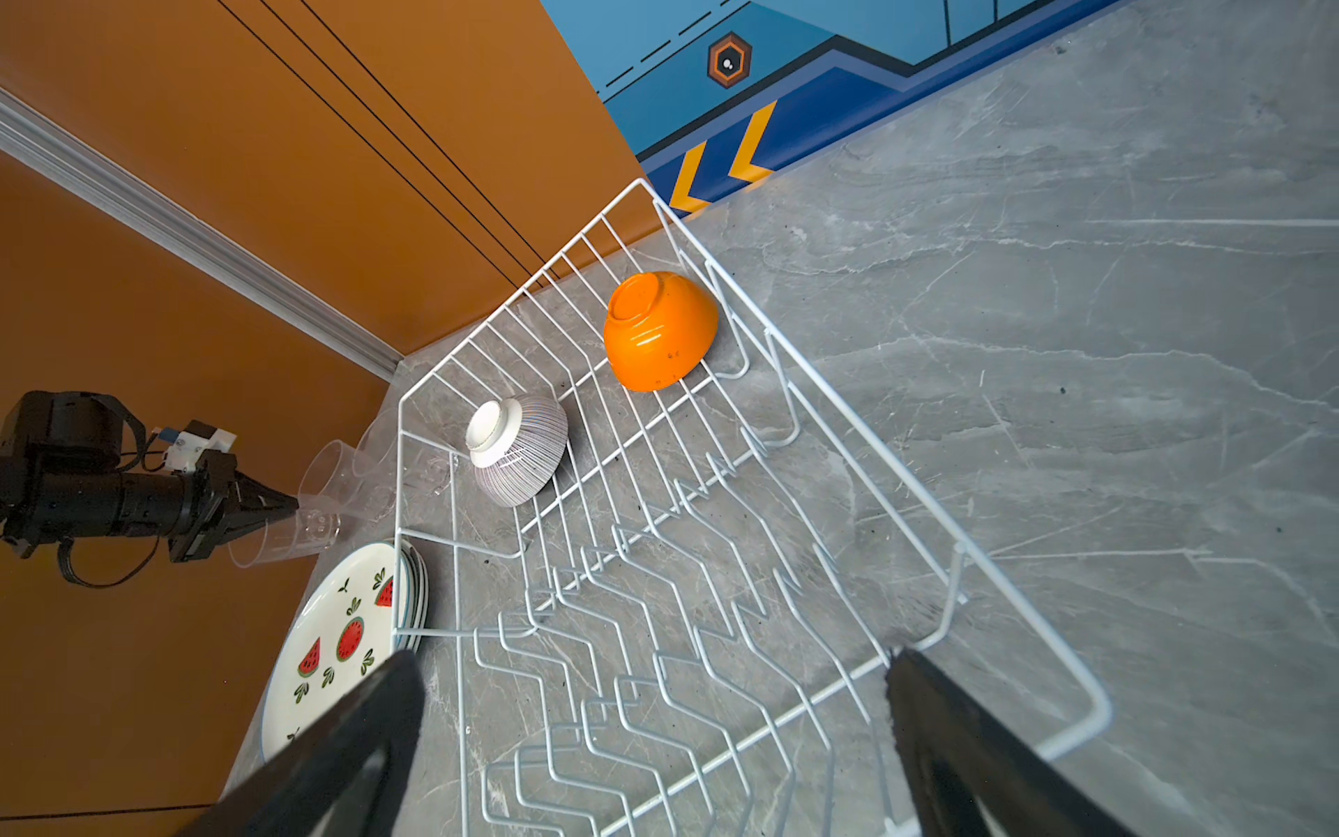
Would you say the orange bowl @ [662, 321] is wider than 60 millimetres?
yes

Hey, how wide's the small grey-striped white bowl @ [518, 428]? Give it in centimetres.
That'd be about 9.2 centimetres.

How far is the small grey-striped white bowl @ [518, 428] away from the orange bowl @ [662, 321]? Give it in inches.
Approximately 6.5 inches.

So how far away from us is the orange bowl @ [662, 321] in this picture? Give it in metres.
Looks like 0.403 metres.

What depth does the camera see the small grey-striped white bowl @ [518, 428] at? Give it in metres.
The depth is 0.441 metres.

